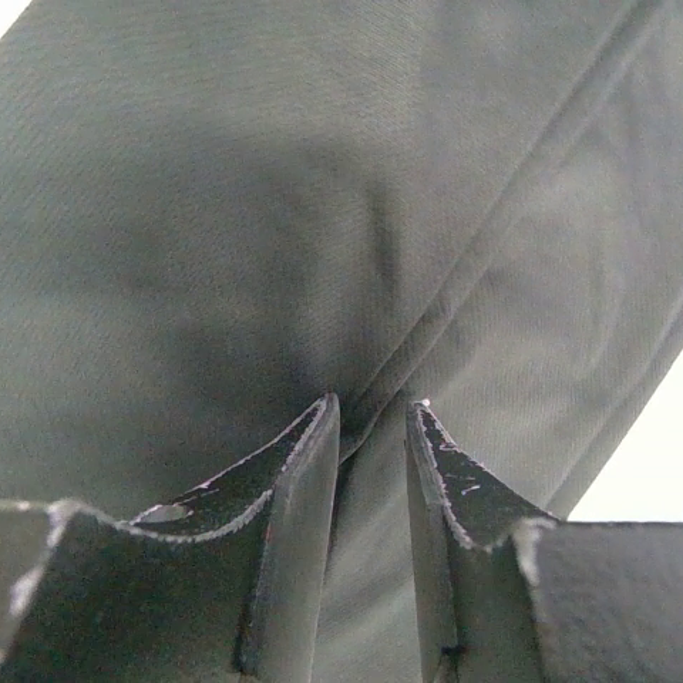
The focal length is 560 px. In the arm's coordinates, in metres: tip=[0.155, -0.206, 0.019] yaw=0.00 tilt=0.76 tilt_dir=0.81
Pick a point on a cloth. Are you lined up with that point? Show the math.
Cloth: pixel (221, 212)
Where the gripper would land if it went straight down: (357, 401)
Error right in the image ≈ -0.031 m
Error up in the image ≈ 0.053 m
Image right, in the arm's axes = (cos(yaw), sin(yaw)) = (cos(0.00), sin(0.00)) = (1.000, 0.000)
Image up, in the arm's axes = (-sin(yaw), cos(yaw)) = (0.000, 1.000)
Move = error right × image right + error up × image up = -0.031 × (1.000, 0.000) + 0.053 × (0.000, 1.000) = (-0.031, 0.053) m
New position = tip + move = (0.155, -0.206) + (-0.031, 0.053) = (0.124, -0.153) m
Length of the move = √((-0.031)² + 0.053²) = 0.061 m
Lined up (within 0.02 m)? 0.061 ≥ 0.02, so no
